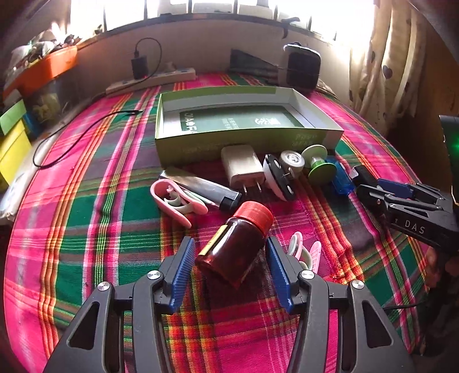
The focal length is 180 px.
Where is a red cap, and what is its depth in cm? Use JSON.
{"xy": [254, 216], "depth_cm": 11.4}
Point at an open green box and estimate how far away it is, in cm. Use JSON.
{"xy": [246, 121], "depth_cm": 24.3}
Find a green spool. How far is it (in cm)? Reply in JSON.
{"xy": [318, 164], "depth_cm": 16.1}
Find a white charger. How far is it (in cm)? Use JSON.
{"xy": [242, 166], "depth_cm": 15.5}
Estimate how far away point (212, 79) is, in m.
0.402
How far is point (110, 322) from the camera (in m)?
0.044
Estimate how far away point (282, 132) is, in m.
0.179
